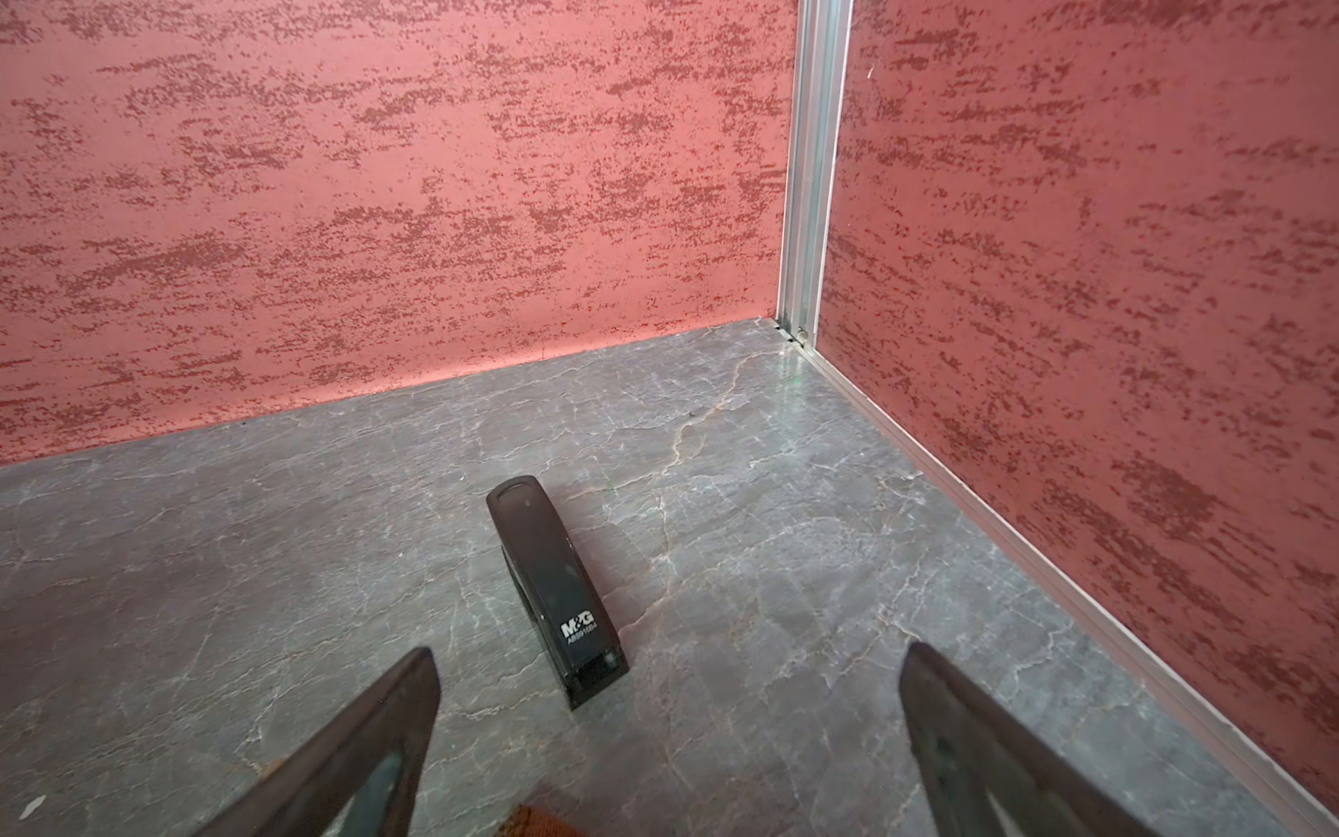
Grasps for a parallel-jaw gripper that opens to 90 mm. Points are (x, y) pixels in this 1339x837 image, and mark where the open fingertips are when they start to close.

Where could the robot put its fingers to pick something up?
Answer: [[504, 617], [598, 564]]

